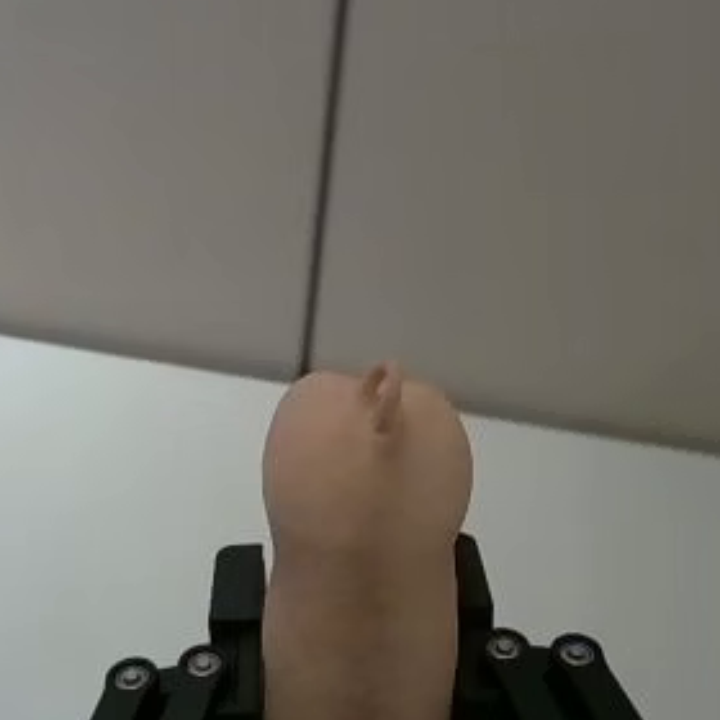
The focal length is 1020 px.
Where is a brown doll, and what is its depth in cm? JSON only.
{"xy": [363, 453], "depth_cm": 14.6}
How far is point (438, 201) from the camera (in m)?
0.44
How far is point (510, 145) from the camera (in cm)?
41.8
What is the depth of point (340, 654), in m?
0.15
